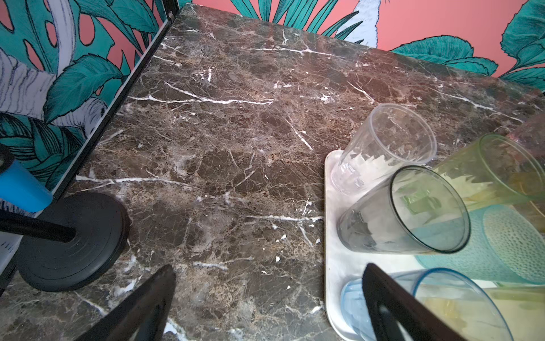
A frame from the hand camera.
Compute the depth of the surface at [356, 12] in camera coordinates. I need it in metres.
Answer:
Estimated at 0.516 meters.
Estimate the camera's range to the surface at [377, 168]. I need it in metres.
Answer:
The surface at [377, 168] sits about 0.245 meters away.
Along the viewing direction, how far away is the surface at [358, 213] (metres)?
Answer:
Approximately 0.247 meters.
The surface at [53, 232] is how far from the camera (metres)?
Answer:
Depth: 0.215 meters.
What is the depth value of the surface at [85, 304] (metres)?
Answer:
Close to 0.231 meters.
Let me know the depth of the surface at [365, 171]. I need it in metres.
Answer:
Roughly 0.265 meters.
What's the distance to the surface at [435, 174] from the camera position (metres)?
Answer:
The surface at [435, 174] sits about 0.208 meters away.
